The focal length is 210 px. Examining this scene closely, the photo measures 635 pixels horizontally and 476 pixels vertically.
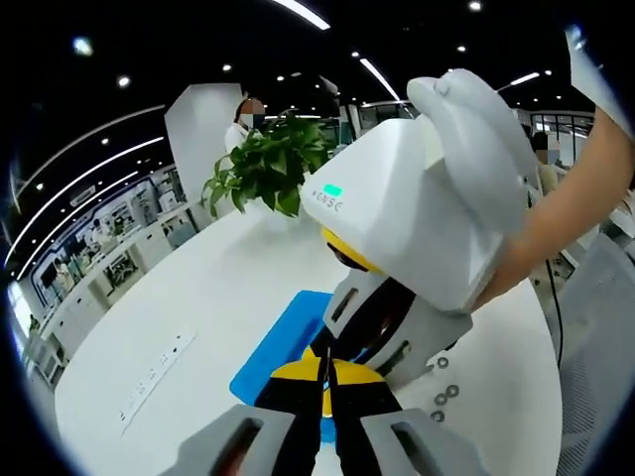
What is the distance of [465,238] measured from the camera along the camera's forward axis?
5.1 cm

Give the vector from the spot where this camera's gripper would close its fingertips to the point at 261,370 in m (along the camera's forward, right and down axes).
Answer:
(0.092, -0.079, 0.077)

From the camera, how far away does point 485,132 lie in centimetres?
3.3

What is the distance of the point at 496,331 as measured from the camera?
0.198 meters

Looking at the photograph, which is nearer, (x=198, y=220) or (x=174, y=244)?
(x=174, y=244)

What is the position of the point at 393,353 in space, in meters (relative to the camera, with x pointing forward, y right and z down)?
(0.097, 0.035, 0.053)

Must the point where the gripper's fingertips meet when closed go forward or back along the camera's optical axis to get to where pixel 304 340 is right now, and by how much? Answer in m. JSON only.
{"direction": "forward", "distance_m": 0.154}

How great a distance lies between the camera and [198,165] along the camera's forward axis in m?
2.525

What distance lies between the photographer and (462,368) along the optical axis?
179 millimetres

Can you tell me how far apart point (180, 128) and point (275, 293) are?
10.779 feet

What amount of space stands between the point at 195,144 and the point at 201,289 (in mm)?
3071

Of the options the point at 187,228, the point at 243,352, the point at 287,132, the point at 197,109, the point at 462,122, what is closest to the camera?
the point at 462,122

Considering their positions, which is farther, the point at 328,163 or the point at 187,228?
the point at 187,228

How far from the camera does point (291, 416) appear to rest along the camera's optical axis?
0.052 metres

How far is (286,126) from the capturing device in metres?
0.482

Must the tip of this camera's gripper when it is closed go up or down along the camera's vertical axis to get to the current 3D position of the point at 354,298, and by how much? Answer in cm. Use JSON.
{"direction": "up", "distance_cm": 3.0}

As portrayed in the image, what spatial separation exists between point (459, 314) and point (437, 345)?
0.018 metres

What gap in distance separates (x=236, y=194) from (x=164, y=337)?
405 mm

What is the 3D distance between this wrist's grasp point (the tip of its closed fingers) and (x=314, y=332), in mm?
174

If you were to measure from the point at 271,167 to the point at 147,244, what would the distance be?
229.4 centimetres

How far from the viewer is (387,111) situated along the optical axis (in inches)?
175.38

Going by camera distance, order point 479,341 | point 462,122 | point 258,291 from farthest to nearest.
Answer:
1. point 258,291
2. point 479,341
3. point 462,122

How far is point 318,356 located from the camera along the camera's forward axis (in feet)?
0.448

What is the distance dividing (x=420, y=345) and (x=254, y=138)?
0.600 meters

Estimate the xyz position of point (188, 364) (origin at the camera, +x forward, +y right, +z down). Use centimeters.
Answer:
(25.6, -23.3, 18.6)

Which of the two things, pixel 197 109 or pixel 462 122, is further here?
pixel 197 109

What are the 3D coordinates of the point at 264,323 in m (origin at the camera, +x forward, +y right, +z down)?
(0.319, -0.102, 0.115)
